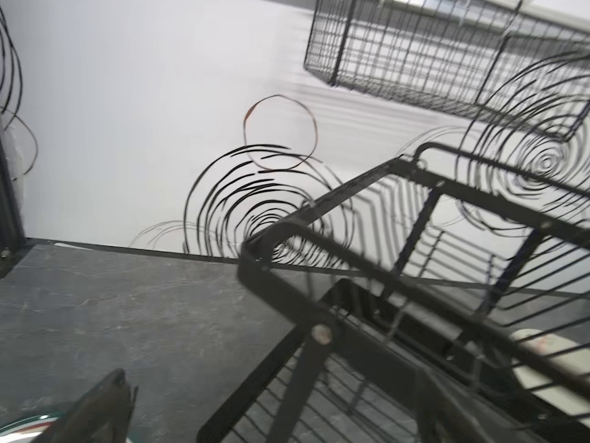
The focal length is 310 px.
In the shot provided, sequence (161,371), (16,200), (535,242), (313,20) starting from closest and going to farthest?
(535,242), (161,371), (313,20), (16,200)

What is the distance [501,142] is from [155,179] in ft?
1.928

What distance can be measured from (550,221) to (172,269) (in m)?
0.472

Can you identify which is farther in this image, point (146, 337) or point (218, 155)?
point (218, 155)

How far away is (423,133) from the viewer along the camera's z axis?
1.683 feet

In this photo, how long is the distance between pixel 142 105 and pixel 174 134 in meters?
0.057

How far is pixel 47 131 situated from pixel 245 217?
329mm

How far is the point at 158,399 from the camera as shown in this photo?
322 mm

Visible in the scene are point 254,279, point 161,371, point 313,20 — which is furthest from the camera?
point 313,20

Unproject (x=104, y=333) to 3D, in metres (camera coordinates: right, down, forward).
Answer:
(-0.235, 0.128, 0.365)

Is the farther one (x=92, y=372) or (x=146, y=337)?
(x=146, y=337)

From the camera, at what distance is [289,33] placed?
410 millimetres

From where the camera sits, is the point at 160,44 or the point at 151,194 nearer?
the point at 160,44

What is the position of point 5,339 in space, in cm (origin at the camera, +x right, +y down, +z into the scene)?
(-33.1, 12.5, 33.0)

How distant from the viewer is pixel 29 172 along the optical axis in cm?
45.3

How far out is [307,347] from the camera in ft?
0.448

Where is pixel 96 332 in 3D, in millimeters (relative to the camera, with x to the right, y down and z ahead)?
(-244, 127, 364)

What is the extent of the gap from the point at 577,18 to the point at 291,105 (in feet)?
1.287

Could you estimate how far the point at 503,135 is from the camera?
536mm

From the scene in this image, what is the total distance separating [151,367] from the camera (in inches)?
13.66

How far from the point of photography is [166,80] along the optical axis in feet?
1.375

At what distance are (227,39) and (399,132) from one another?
298mm

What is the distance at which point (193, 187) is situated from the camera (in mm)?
503
